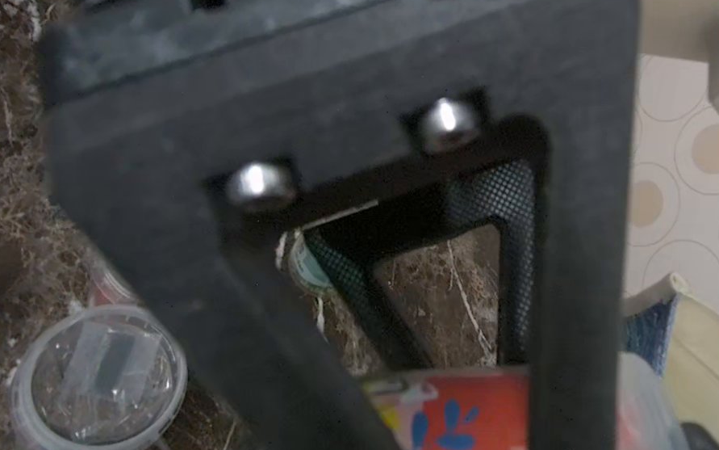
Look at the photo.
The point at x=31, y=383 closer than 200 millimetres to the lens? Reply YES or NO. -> NO
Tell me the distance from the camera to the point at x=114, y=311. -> 309 millimetres
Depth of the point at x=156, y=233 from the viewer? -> 60 millimetres
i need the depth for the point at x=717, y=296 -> 549 millimetres
